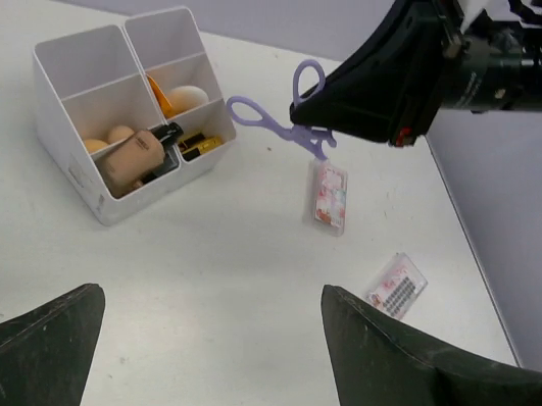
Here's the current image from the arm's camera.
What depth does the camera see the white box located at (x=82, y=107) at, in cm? about 40.0 cm
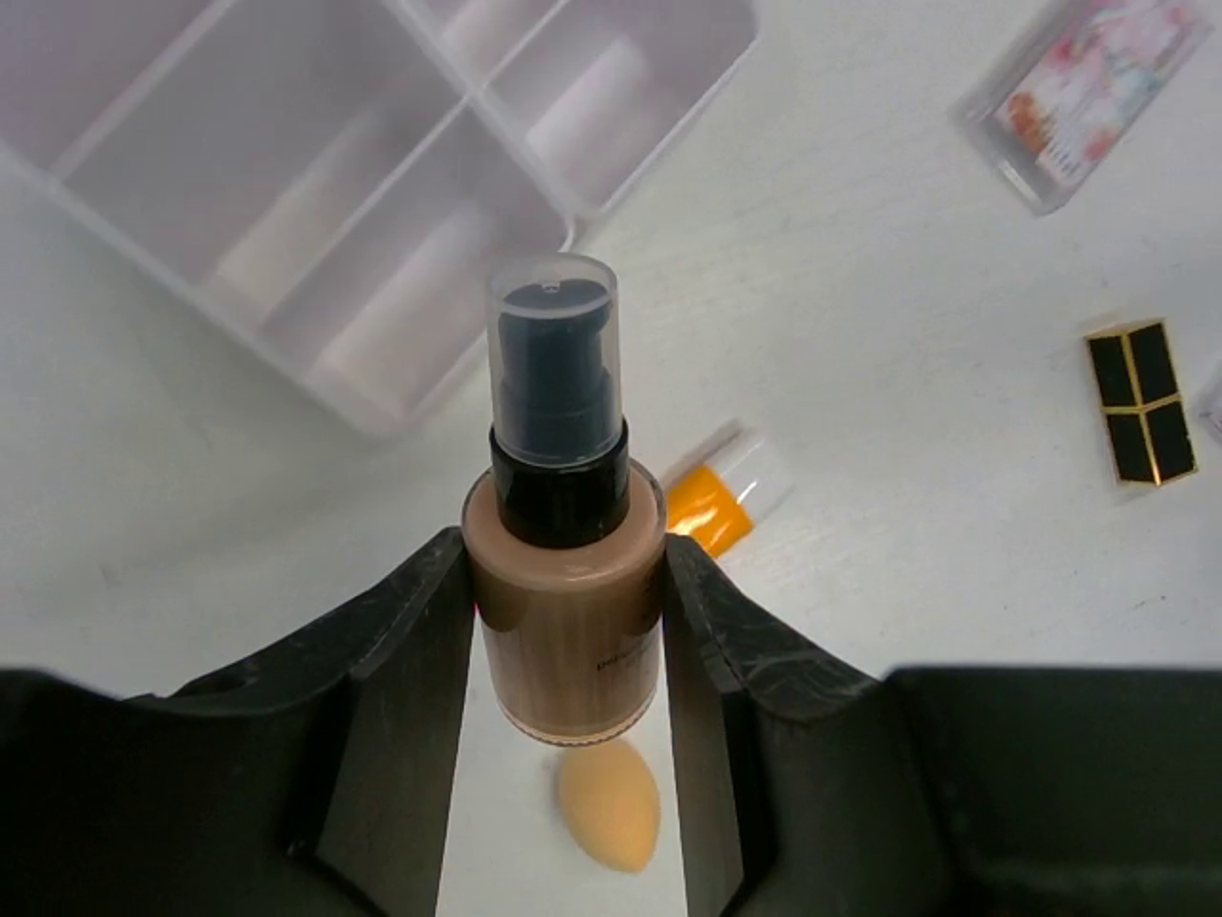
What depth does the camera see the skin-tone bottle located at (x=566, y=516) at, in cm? about 11.9 cm
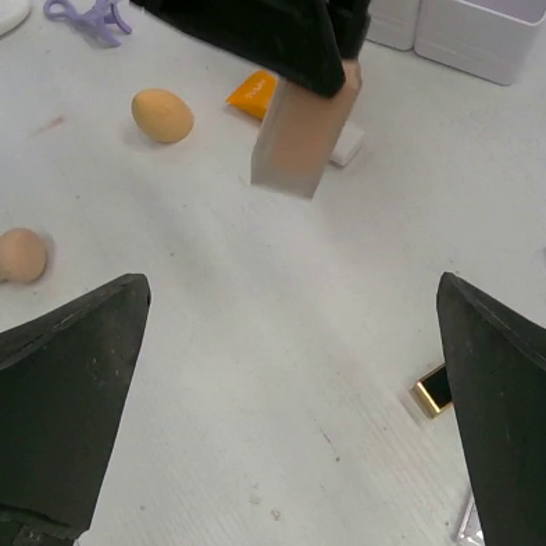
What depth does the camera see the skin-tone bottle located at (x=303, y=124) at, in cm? about 23.2 cm
